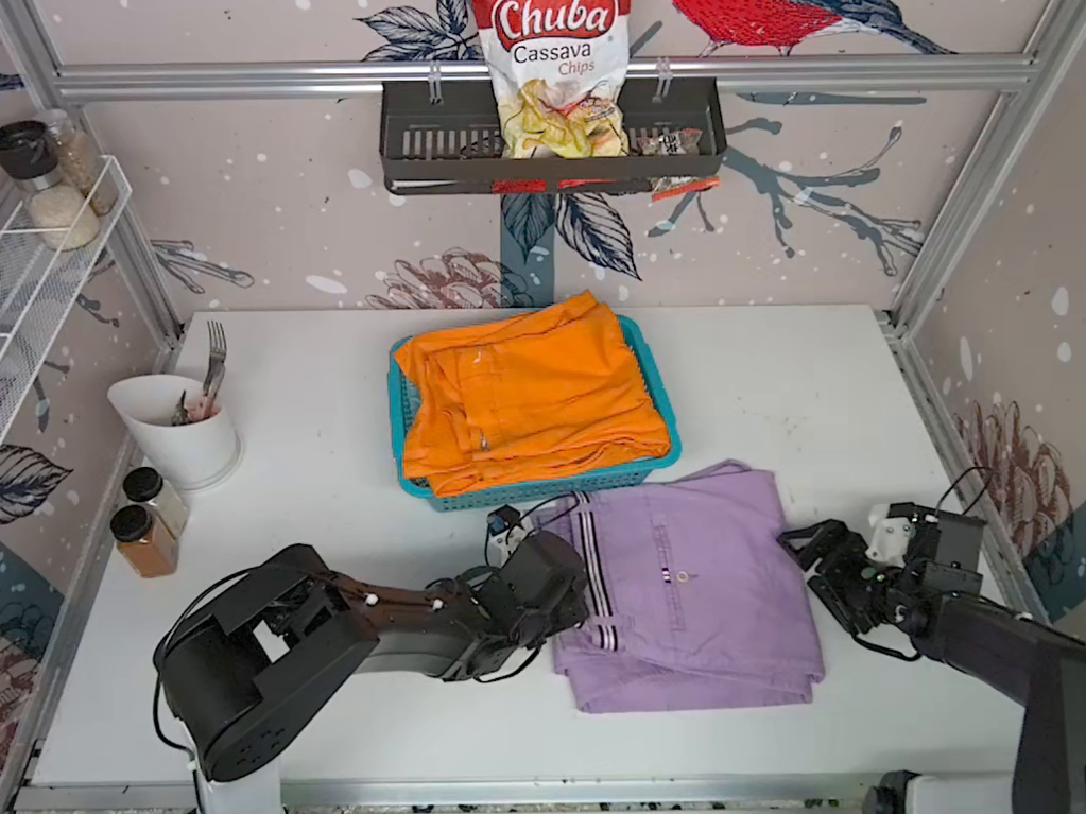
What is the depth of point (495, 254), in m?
1.200
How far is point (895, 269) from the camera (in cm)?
123.6
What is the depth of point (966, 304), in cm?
117.8
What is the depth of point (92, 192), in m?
0.868
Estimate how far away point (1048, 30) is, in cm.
90.4
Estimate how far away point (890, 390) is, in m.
1.159
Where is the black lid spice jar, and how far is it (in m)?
(27, 149), 0.795 m
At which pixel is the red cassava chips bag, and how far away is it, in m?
(552, 18), 0.815 m
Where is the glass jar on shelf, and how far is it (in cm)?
(79, 160), 86.6 cm
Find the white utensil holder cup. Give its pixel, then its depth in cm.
(203, 453), 99.0 cm
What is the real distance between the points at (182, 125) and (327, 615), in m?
0.766
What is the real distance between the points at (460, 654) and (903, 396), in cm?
83.1
